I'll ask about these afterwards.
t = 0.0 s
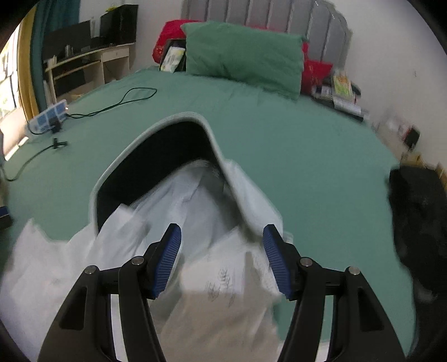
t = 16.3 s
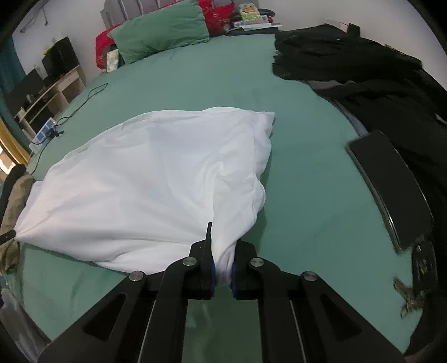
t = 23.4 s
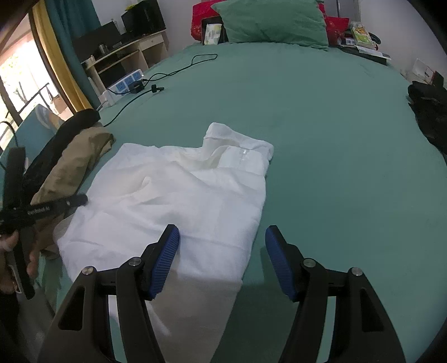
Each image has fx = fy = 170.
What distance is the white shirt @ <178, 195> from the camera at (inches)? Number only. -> 6.2
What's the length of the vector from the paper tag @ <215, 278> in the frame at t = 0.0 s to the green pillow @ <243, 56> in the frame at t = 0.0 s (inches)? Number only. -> 34.1
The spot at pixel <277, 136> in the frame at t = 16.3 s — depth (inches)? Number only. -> 8.8
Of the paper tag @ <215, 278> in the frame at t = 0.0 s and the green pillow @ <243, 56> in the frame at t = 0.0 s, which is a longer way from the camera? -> green pillow
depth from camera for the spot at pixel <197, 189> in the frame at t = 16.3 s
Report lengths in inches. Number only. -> 6.4
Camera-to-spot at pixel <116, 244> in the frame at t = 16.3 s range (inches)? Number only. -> 5.6
